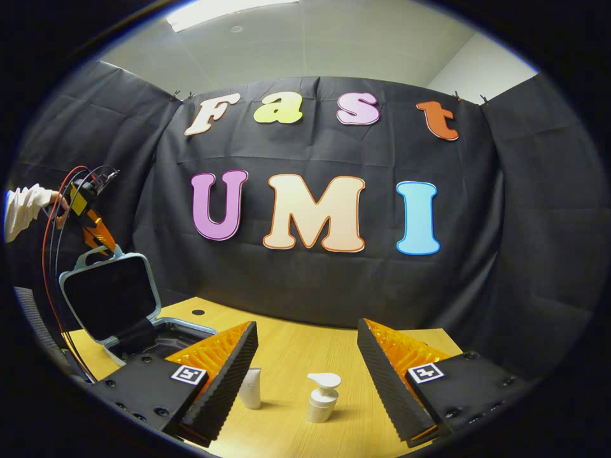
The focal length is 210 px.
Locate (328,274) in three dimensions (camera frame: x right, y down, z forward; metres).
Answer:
(0.083, 0.185, 0.713)

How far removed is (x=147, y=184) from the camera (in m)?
0.899

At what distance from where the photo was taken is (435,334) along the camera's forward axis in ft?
1.969

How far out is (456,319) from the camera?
629 mm

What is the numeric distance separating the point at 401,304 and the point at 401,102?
1.077 metres

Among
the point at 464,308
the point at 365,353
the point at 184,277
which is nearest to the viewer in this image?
the point at 365,353

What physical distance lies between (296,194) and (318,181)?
104 mm

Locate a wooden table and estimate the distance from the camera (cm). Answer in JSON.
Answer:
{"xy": [297, 356], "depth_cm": 52.2}

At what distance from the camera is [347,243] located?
27.79 inches

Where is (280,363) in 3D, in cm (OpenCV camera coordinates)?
(-7.8, 44.8, 47.7)

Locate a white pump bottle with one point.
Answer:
(323, 398)

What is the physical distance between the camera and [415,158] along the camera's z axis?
28.41 inches

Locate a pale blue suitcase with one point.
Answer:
[112,299]

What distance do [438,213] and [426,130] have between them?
464 millimetres

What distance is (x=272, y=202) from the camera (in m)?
0.766

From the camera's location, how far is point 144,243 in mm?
871

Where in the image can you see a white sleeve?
(27, 207)

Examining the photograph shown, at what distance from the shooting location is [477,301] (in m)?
0.620

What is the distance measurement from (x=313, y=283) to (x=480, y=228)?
76.7 centimetres

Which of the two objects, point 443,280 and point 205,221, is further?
point 205,221

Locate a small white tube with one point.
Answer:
[251,388]

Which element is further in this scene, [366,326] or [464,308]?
[464,308]
